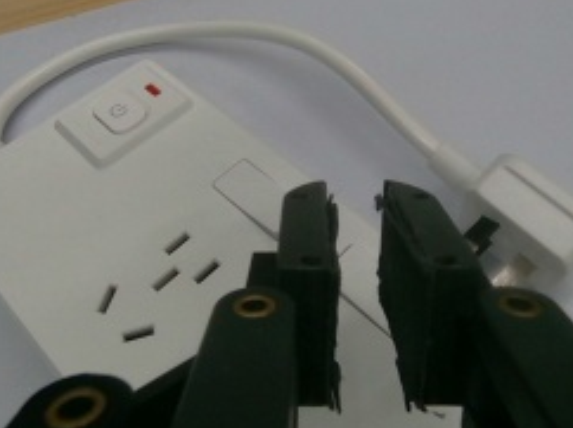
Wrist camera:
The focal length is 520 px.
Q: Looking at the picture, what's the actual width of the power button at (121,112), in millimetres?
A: 14 millimeters
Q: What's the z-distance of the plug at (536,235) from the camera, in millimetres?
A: 139 millimeters
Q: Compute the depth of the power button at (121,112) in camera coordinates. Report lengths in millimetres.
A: 169 millimeters
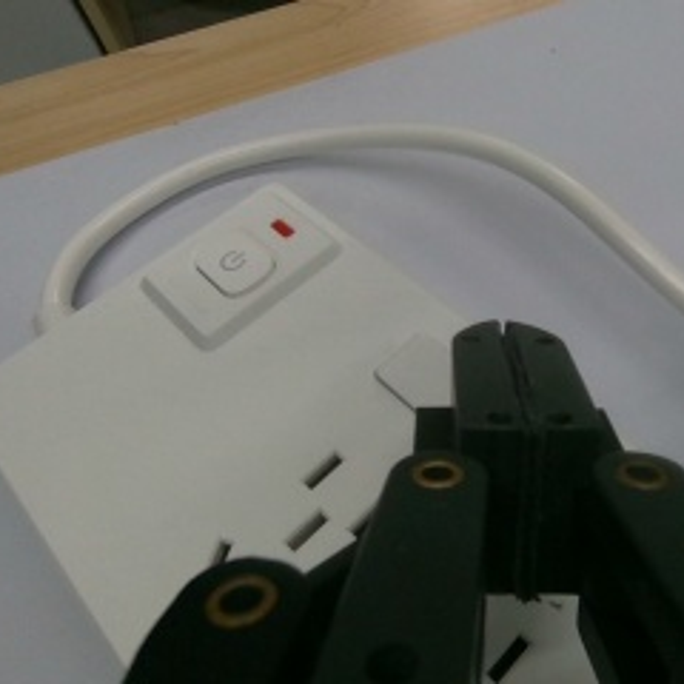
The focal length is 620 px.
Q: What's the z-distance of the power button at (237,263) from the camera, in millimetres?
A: 138 millimeters
